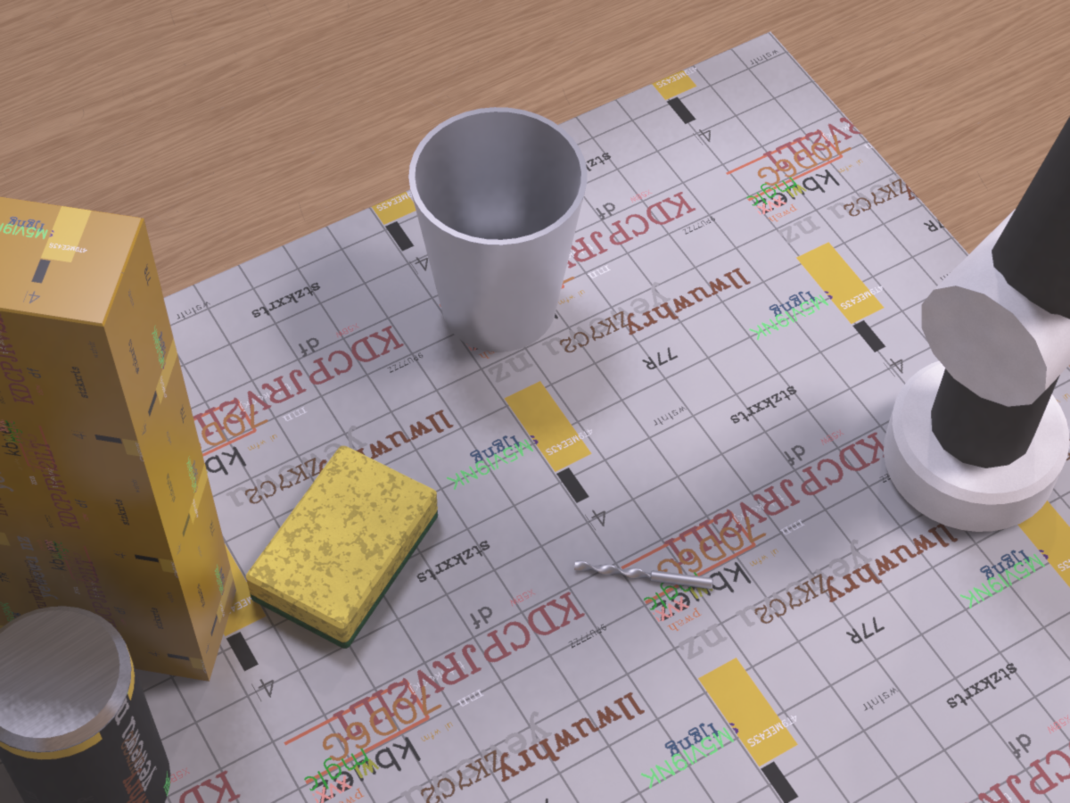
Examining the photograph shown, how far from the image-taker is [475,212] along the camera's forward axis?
3.421 feet

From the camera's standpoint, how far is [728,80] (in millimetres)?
1154

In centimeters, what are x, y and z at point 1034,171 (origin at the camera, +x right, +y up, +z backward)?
(50.9, 23.4, -197.9)

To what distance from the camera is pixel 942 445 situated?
971 millimetres

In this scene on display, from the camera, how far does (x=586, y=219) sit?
3.593 feet

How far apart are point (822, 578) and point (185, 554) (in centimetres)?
32.0

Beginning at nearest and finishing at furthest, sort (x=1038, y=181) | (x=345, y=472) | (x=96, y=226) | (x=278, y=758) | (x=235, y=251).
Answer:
1. (x=96, y=226)
2. (x=1038, y=181)
3. (x=278, y=758)
4. (x=345, y=472)
5. (x=235, y=251)

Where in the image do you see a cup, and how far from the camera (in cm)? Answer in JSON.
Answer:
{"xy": [497, 199], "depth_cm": 103.9}

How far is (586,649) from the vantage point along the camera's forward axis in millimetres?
947

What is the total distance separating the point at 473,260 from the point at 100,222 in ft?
0.913

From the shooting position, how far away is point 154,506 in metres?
0.796

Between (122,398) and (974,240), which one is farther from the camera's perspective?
(974,240)

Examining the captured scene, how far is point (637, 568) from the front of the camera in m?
0.967

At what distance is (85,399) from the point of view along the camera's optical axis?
73.5 cm

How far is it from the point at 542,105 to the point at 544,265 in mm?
1071

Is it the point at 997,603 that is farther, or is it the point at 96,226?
the point at 997,603

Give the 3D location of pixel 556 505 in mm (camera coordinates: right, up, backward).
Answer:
(11, -53, -992)

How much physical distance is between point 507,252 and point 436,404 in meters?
0.111
